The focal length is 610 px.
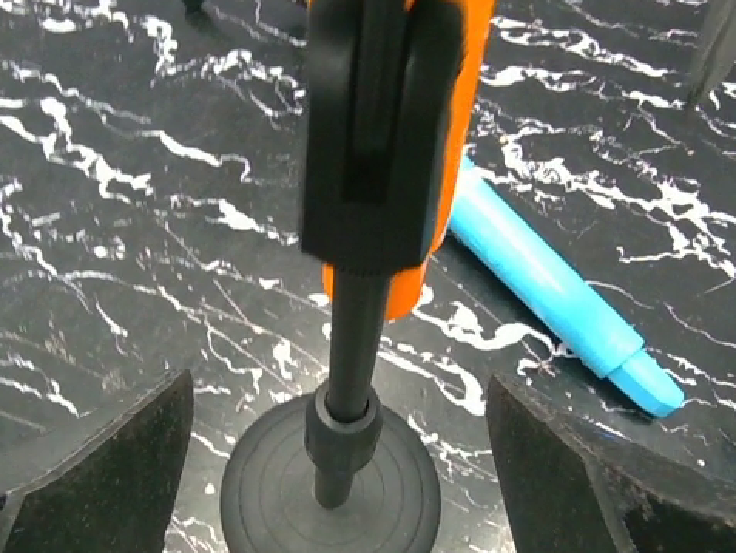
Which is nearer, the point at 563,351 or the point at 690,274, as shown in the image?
the point at 563,351

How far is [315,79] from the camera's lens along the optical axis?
0.07 m

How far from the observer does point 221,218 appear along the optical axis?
1.260ft

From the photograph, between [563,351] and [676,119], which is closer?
[563,351]

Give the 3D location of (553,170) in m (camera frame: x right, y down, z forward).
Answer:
(0.128, -0.073, 0.427)

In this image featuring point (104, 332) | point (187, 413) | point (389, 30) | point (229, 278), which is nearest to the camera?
point (389, 30)

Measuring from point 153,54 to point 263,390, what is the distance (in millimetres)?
282

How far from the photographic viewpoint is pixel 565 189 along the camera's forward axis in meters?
0.42

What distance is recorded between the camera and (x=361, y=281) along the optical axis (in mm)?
112

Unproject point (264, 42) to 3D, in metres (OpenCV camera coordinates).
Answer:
(-0.080, -0.180, 0.472)

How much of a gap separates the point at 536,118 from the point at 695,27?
192 mm

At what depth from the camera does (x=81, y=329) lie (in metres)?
0.34

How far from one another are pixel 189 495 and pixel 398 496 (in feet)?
0.35

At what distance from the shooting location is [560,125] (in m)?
0.45

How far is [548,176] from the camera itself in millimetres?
424

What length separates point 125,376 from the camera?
325 millimetres

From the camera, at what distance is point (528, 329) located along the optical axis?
1.184ft

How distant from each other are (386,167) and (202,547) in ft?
0.86

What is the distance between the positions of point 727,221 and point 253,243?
0.32m

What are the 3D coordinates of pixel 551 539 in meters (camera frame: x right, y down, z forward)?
(0.032, 0.045, 0.103)

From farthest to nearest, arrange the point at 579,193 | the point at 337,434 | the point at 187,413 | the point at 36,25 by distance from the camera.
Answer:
1. the point at 36,25
2. the point at 579,193
3. the point at 337,434
4. the point at 187,413

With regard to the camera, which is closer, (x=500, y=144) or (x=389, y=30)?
(x=389, y=30)

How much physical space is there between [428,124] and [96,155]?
38.3 cm
